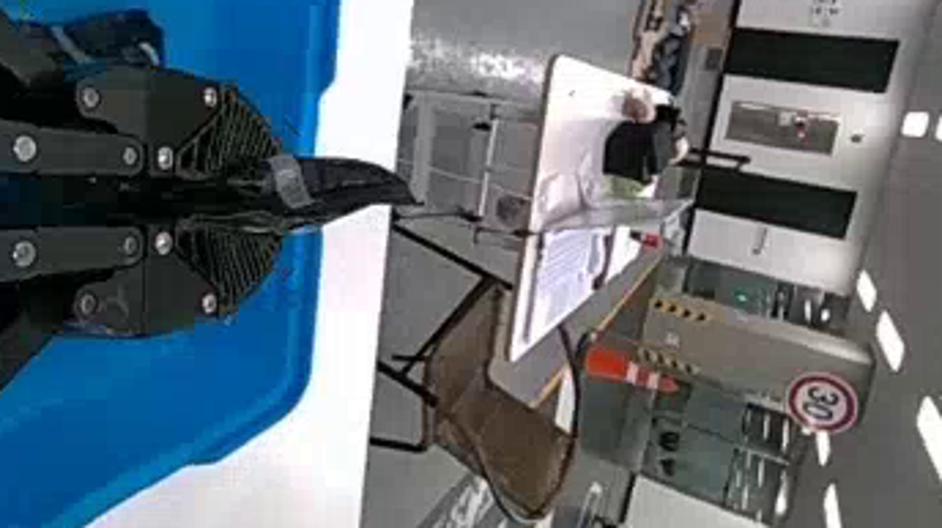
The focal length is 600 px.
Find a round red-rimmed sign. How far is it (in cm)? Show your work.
Location: (820, 395)
Edges: (813, 430), (832, 376)
Span in pixels = √((832 − 813)² + (430 − 376)²) = 57 px
Actual span ≈ 44.0 cm
Distance = focal length × actual span / span in pixels = 600 × 44.0 / 57 = 463.2 cm
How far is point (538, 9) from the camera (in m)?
2.782
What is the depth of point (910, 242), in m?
6.251
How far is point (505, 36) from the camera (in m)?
2.540
